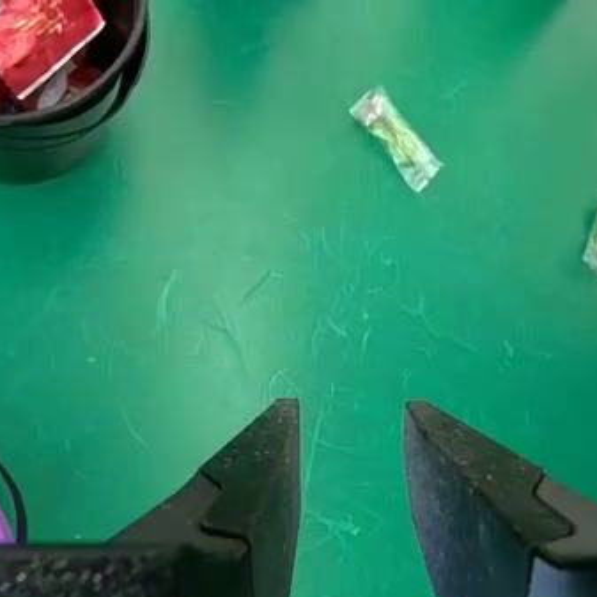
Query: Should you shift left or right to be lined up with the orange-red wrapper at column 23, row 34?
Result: The answer is left.
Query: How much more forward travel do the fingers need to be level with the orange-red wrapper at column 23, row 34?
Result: 8.9 in ahead.
